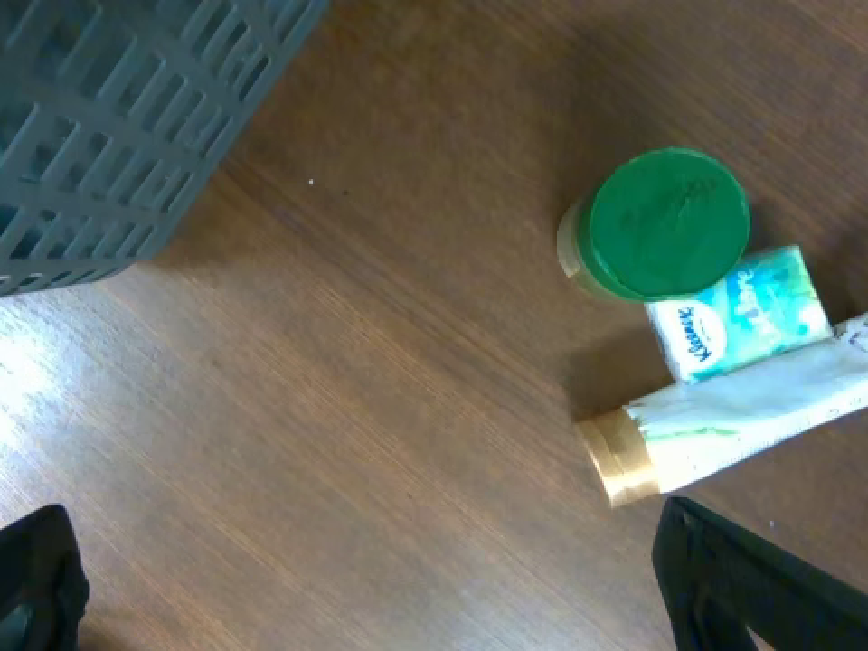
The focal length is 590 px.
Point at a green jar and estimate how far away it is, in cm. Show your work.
Location: (651, 237)
Opposite edges: (609, 178), (705, 289)
Size in the image = sqrt((705 - 609)**2 + (289 - 178)**2) = 147 px
Real size ~ 6.3 cm
Distance from the camera = focal length * real size / size in the image = 590 * 6.3 / 147 = 25.3 cm
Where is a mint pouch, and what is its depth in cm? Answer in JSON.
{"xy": [756, 317], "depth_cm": 29.7}
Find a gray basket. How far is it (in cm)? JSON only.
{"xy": [17, 125], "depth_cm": 18.3}
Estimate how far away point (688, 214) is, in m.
0.249
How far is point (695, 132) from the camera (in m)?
0.327
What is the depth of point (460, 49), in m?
0.344
